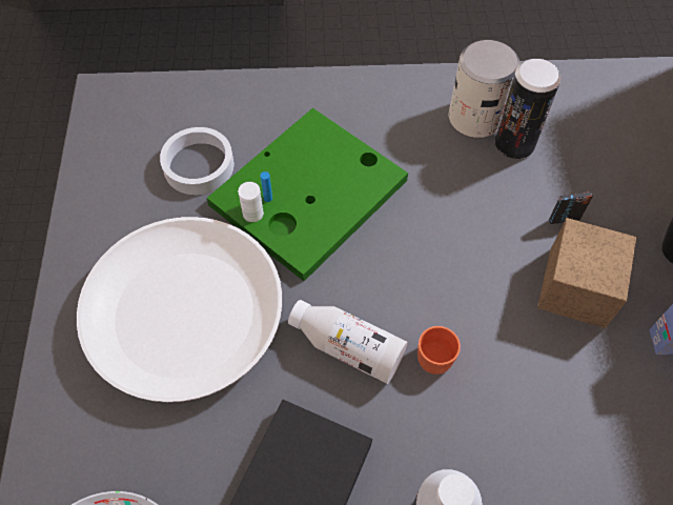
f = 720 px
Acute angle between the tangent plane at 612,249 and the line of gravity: 90°
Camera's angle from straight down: 30°
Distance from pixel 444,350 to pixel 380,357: 91 mm
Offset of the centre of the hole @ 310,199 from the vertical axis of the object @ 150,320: 207 mm
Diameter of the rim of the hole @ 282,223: 34 mm
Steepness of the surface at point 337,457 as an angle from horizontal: 0°
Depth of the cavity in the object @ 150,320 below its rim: 27 mm
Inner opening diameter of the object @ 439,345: 41 mm
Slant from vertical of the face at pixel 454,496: 90°
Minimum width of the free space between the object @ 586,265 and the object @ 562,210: 36 mm
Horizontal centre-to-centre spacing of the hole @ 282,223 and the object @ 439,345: 243 mm
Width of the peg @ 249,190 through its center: 25 mm
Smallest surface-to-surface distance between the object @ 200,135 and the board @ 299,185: 9 mm
